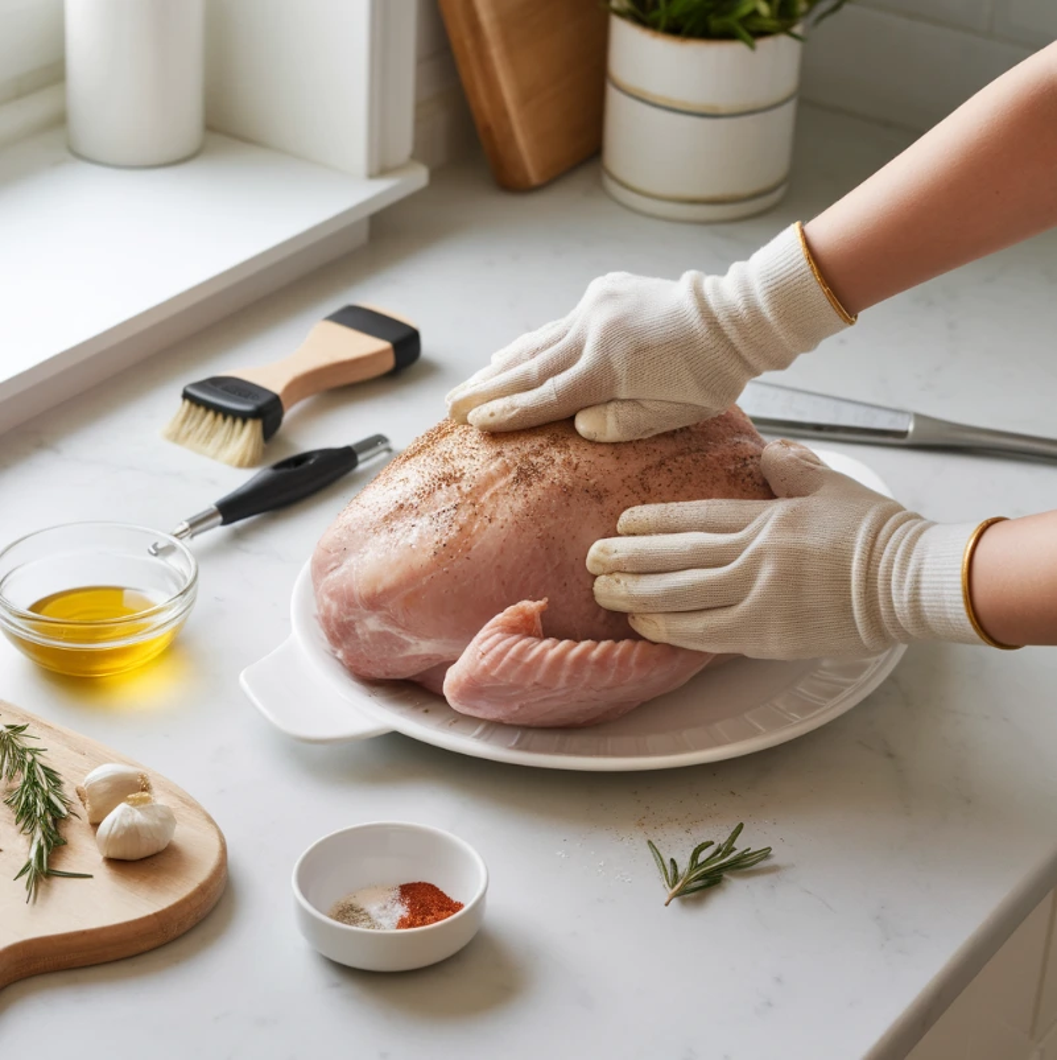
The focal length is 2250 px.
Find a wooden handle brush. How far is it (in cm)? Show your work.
Position in the image: (289, 382)
Endpoints: (176, 442), (408, 324)
Size in the image = √((408 - 176)² + (442 - 324)²) = 260 px
Actual size ≈ 17.3 cm
Distance = focal length × actual size / size in the image = 2250 × 17.3 / 260 = 149.7 cm
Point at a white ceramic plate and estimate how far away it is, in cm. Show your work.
Position in the image: (620, 743)
Endpoints: (256, 701), (895, 664)
Size in the image = √((895 - 256)² + (701 - 664)²) = 640 px
Actual size ≈ 34.8 cm
Distance = focal length × actual size / size in the image = 2250 × 34.8 / 640 = 122.3 cm
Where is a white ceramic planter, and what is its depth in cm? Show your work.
Position in the image: (697, 124)
Endpoints: (607, 111), (792, 135)
Size in the image = √((792 - 607)² + (135 - 111)²) = 187 px
Actual size ≈ 14.6 cm
Distance = focal length × actual size / size in the image = 2250 × 14.6 / 187 = 175.7 cm
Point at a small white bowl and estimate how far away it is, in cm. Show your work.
Position in the image: (388, 869)
Endpoints: (294, 896), (487, 889)
Size in the image = √((487 - 294)² + (896 - 889)²) = 193 px
Actual size ≈ 9.5 cm
Distance = focal length × actual size / size in the image = 2250 × 9.5 / 193 = 110.8 cm
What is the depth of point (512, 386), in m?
1.276
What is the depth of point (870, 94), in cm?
202.1
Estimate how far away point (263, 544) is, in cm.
138.2
